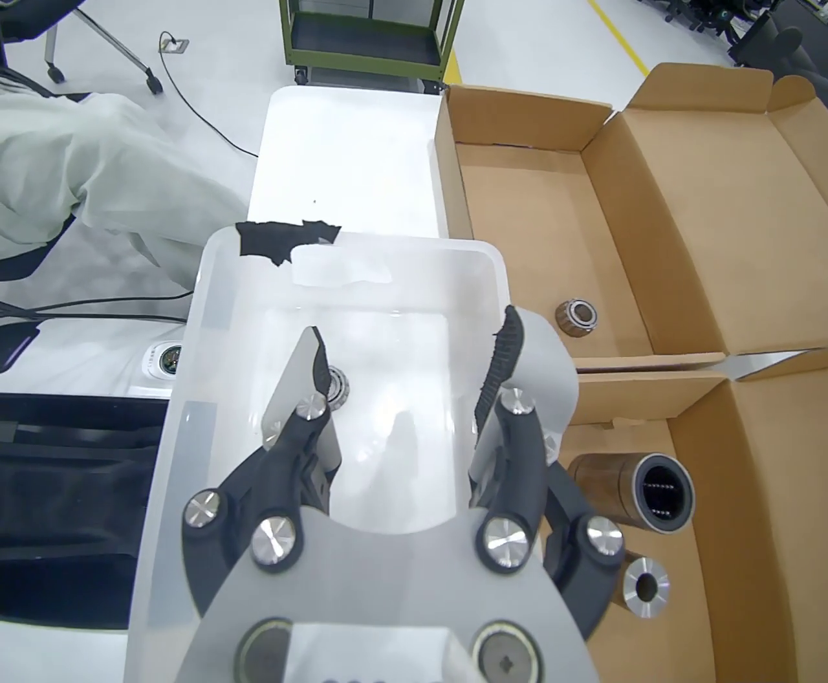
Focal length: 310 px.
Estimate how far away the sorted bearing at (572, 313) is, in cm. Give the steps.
Actual size ≈ 3.7 cm
Edge pixels: (562, 303), (591, 332)
Size in pixels = √((591 − 562)² + (332 − 303)²) = 41 px
Distance = focal length × actual size ÷ size in pixels = 310 × 3.7 ÷ 41 = 28.0 cm
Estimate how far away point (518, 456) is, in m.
0.073
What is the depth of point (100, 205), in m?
0.404
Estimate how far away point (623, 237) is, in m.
0.341
